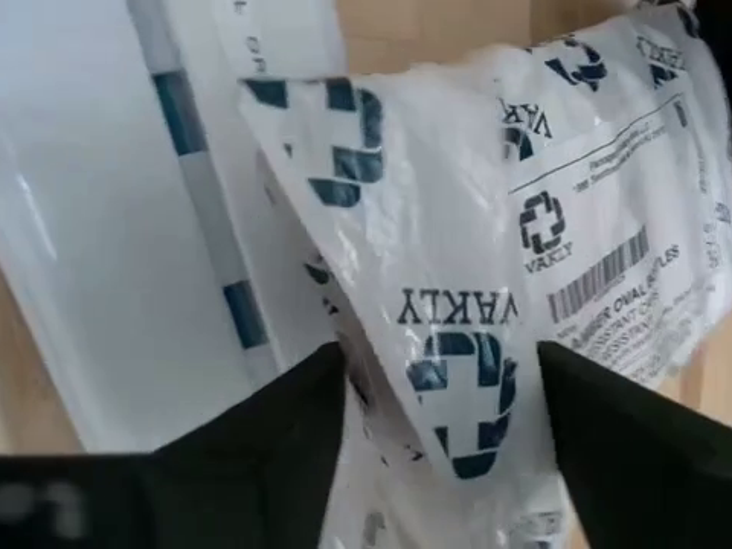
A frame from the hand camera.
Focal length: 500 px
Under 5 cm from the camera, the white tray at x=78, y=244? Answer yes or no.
no
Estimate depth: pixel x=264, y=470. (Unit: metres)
approximately 0.061 m
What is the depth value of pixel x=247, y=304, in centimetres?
approximately 12.3 cm
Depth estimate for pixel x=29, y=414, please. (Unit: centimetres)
approximately 14.0 cm
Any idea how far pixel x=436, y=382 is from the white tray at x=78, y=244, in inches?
approximately 3.1 in
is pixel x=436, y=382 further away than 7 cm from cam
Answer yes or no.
yes
